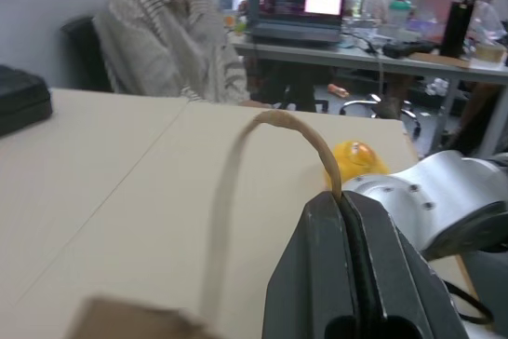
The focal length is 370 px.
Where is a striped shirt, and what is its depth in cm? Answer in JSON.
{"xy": [166, 47], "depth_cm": 87.4}
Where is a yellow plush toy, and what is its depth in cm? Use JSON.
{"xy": [356, 158], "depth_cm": 46.8}
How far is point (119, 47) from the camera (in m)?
0.831
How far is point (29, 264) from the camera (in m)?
0.367
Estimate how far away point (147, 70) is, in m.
0.840
